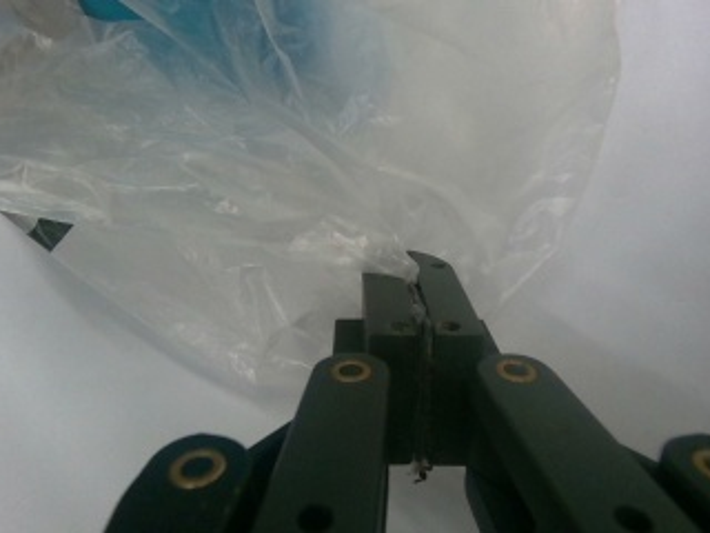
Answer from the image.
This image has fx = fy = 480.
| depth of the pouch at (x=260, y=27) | 6.2 inches |
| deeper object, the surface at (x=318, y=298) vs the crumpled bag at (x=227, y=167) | the crumpled bag at (x=227, y=167) |
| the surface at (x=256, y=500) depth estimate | 2.3 inches |
